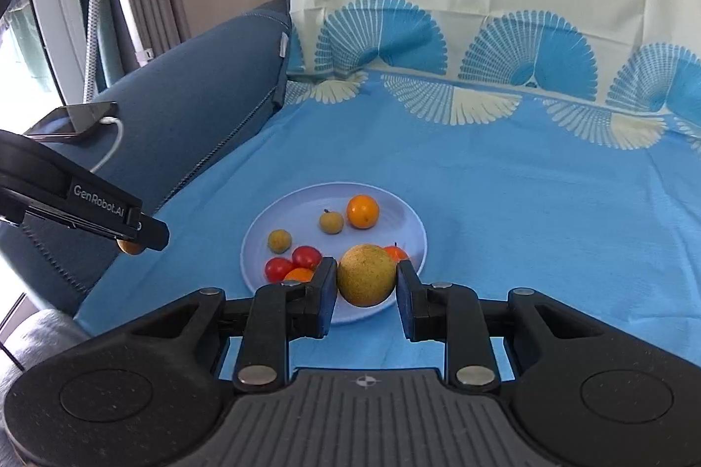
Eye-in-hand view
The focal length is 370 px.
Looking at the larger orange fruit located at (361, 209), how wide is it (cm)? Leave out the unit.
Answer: 3.6
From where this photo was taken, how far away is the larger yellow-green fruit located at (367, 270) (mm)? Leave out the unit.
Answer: 124
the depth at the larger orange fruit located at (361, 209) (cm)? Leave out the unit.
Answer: 40.5
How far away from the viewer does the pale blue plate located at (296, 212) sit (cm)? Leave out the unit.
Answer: 43.4
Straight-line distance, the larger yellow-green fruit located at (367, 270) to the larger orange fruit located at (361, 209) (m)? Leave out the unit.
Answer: 0.281
